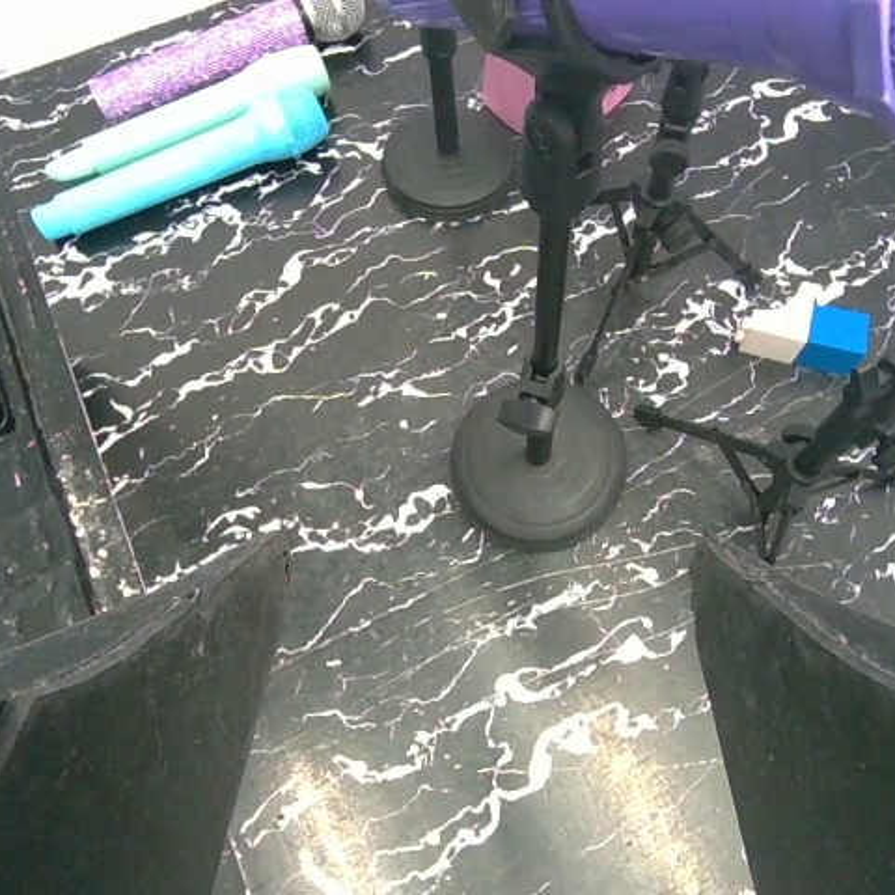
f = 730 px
Lining my fingers up with the small tripod stand @ (672,215) takes a sideways move of 11 cm to the right.
Along the gripper's pointing direction, the small tripod stand @ (672,215) lies ahead of the fingertips by 33 cm.
